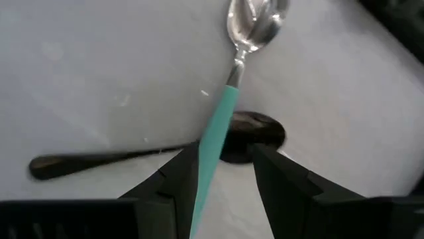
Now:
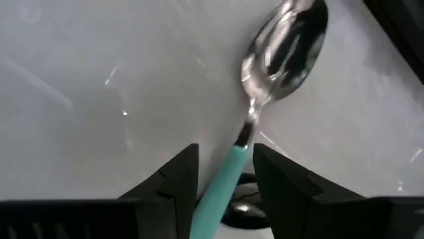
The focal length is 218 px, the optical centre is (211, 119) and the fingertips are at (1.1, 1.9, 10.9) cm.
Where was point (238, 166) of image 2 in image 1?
[231, 103]
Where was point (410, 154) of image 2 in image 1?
[401, 115]
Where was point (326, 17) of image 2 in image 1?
out of view
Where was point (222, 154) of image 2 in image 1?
[216, 97]
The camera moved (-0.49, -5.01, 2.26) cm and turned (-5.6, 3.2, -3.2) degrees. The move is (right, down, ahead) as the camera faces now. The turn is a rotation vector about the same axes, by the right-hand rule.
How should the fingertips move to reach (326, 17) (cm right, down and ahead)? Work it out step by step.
Same point in image 1: out of view, so can't triangulate
Depth ≈ 12.8 cm
Right of the camera = (x - centre x) × depth / focal length = (326 - 211) × 12.8 / 218 = 6.8 cm
Down from the camera = (y - centre y) × depth / focal length = (17 - 119) × 12.8 / 218 = -6.0 cm
From the fingertips = (right, down, depth) - fingertips = (6.8, -6.0, 12.8) - (1.1, 1.9, 10.9) = (5.7, -7.9, 1.9) cm
If I closed now, would that point be between the fingertips? no
